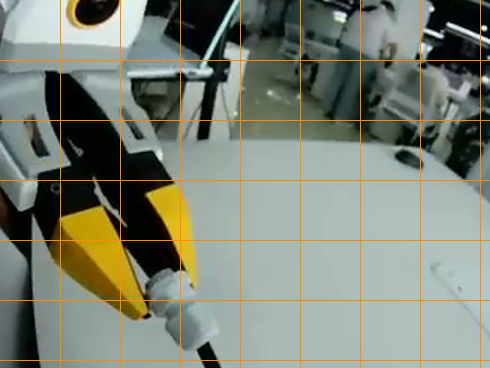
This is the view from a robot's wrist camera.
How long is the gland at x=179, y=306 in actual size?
1.3in
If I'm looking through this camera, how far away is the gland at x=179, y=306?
4.6in
